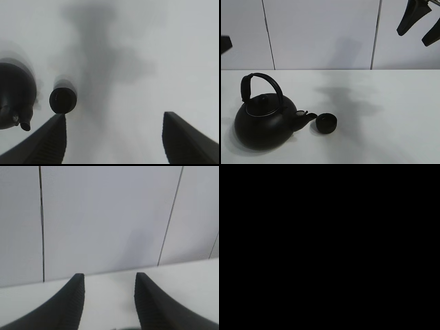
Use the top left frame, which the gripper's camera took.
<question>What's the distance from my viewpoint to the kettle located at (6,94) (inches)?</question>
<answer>12.8 in</answer>
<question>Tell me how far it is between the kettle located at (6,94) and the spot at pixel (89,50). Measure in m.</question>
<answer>0.139 m</answer>
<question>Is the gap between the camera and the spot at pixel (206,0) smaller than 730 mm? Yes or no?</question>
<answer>yes</answer>
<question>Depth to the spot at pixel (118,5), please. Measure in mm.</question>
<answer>364 mm</answer>
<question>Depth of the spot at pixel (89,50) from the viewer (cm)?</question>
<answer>38.2 cm</answer>
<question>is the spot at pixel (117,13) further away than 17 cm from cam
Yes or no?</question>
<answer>yes</answer>
